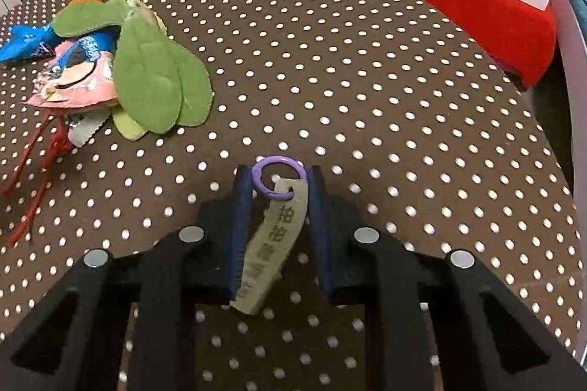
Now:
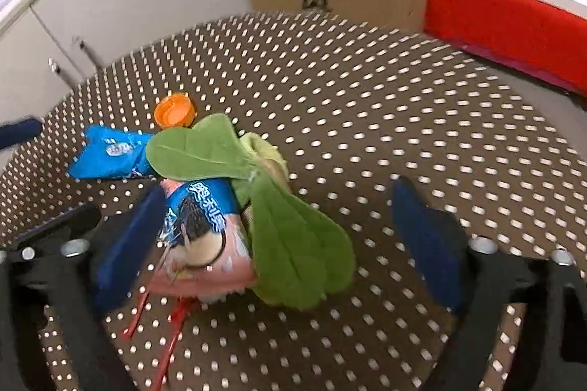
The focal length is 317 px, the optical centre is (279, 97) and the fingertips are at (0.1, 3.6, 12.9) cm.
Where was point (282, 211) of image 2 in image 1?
[145, 35]
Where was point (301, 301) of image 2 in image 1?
[156, 126]
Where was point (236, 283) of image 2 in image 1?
[99, 104]
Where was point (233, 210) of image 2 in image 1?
[110, 49]
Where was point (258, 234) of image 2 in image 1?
[121, 53]
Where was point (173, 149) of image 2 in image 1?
[71, 15]
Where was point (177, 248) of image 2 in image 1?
[54, 79]
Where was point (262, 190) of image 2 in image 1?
[131, 22]
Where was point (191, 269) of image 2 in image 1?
[61, 88]
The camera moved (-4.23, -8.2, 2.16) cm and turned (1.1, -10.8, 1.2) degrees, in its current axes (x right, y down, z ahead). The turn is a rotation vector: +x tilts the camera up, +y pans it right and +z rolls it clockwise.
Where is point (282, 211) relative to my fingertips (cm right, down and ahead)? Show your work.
In image 1: (145, 35)
Lens distortion: small
With the camera's turn undone = (145, 35) rotated by (-1.1, 10.8, -1.2) degrees = (210, 47)
Disparity in y = 47 - 211 = -164 px
Pixels from centre = 47 - 97 = -50 px
Depth = (focal length * move down - pixels from centre * move ahead) / disparity = (317 * (-8.2) - (-50) * 2.16) / (-164) = (-2599.4 - (-108)) / (-164) = -2491.4 / (-164) = 15.2 cm
Right of the camera ~ 0.2 cm
Down from the camera ~ 5.7 cm
From the fingertips = (right, down, depth) - fingertips = (0.2, 5.7, 15.2) - (0.1, 3.6, 12.9) = (0.1, 2.1, 2.3) cm
Between the fingers? no
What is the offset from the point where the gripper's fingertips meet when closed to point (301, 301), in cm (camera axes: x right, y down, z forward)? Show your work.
In image 1: (156, 126)
Lens distortion: too large to triangulate
Estimated depth ~ 12.7 cm
Right of the camera ~ 1.0 cm
Down from the camera ~ 9.7 cm
From the fingertips = (right, down, depth) - fingertips = (1.0, 9.7, 12.7) - (0.1, 3.6, 12.9) = (0.9, 6.1, -0.2) cm
Between the fingers? no
